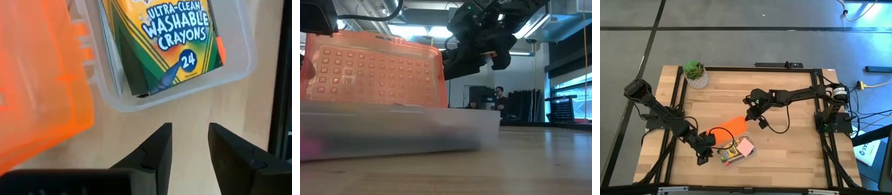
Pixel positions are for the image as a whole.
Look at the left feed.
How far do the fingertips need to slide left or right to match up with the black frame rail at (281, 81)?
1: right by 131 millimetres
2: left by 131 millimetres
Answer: 1
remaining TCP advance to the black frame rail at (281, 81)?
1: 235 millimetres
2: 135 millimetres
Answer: 2
